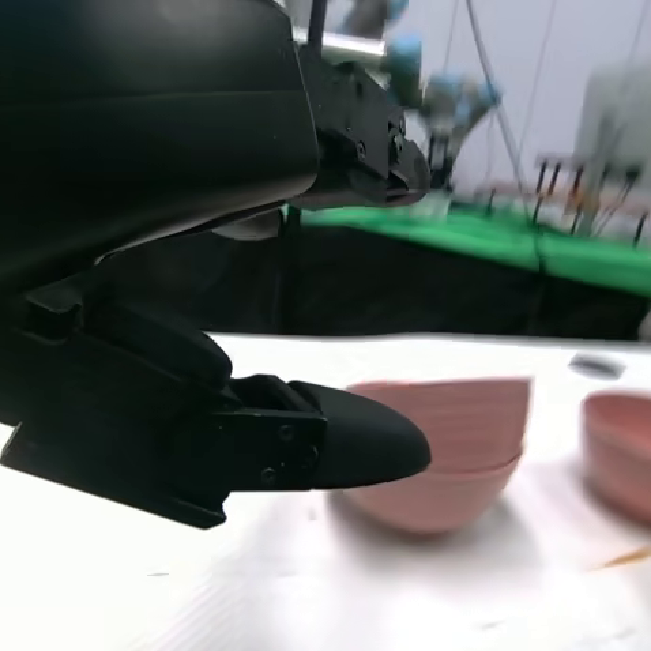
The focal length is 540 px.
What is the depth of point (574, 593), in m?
0.279
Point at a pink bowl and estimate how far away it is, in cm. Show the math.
Pixel: (471, 420)
Edge pixels: (439, 382), (442, 472)
Apparent span = √((442 − 439)² + (472 − 382)²) = 90 px
True span ≈ 4.7 cm
Distance from the camera = focal length × true span / apparent span = 540 × 4.7 / 90 = 28.2 cm
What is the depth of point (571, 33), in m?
2.093
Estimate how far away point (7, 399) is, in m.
0.080
